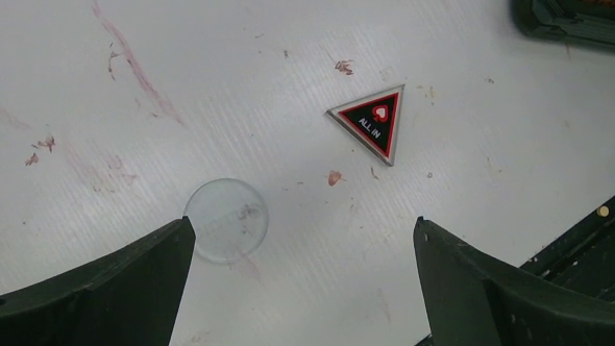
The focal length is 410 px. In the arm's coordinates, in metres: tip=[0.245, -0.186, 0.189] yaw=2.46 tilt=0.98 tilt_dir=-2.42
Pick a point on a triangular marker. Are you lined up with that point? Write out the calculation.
Triangular marker: pixel (369, 119)
Going straight down, the gripper lands at: (258, 221)
Gap right in the picture ≈ 0.089 m
Gap up in the picture ≈ 0.082 m
Picture right, in the arm's axes = (cos(yaw), sin(yaw)) = (cos(2.46), sin(2.46)) = (-0.777, 0.630)
Picture up, in the arm's axes = (-sin(yaw), cos(yaw)) = (-0.630, -0.777)
Move = gap right × picture right + gap up × picture up = 0.089 × (-0.777, 0.630) + 0.082 × (-0.630, -0.777) = (-0.121, -0.008) m
New position = tip + move = (0.245, -0.186) + (-0.121, -0.008) = (0.124, -0.194) m
Length of the move = √((-0.121)² + (-0.008)²) = 0.121 m
Lined up (within 0.02 m)? 0.121 ≥ 0.02, so no
